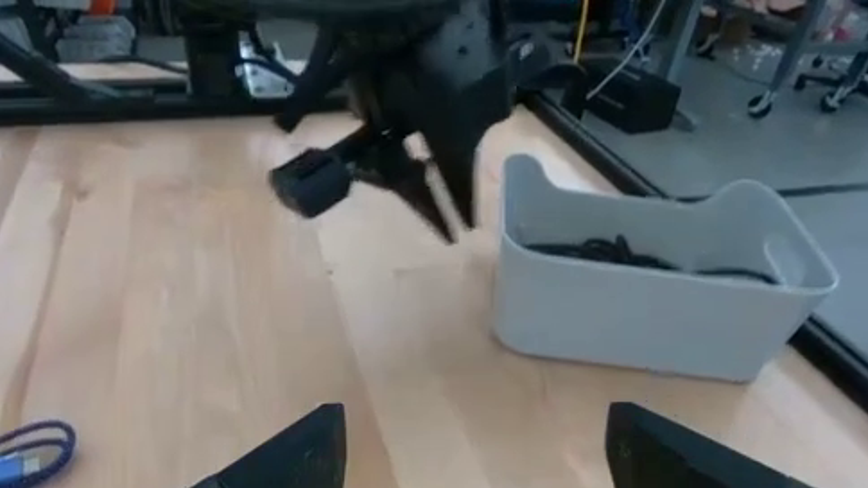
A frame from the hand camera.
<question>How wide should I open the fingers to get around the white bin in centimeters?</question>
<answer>18.7 cm or so.</answer>
